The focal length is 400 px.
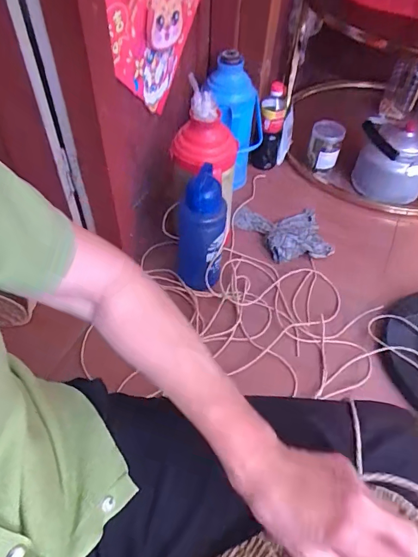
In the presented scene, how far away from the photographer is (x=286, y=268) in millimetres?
1047

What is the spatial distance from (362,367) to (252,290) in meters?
0.316

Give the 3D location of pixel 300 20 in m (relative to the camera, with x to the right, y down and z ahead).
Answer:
(0.234, -0.662, 1.037)

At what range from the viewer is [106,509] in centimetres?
36.7

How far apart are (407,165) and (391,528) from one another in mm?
1023

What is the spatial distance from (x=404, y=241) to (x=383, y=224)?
0.076 metres

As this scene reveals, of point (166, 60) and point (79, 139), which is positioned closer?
point (79, 139)

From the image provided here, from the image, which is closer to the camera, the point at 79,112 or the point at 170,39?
the point at 79,112

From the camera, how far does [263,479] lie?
0.313m

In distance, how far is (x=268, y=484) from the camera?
1.019ft

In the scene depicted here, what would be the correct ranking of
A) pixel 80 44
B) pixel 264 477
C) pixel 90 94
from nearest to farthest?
pixel 264 477
pixel 80 44
pixel 90 94

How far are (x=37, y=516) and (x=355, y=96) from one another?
1.675m

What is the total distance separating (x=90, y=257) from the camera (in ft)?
1.168

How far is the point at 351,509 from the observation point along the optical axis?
289 mm

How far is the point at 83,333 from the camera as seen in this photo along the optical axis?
93.5 centimetres

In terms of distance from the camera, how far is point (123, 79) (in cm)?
80.7

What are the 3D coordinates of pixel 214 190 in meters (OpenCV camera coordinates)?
(0.011, -0.176, 0.802)

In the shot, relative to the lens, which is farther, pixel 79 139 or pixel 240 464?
pixel 79 139

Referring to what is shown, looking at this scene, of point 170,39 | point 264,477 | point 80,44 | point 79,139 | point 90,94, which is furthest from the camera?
point 170,39

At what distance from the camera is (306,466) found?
0.323m

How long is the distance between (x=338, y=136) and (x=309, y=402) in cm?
95.3

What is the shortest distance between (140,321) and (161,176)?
879 mm

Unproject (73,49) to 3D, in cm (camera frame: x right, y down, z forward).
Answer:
(-20.0, -33.8, 59.6)
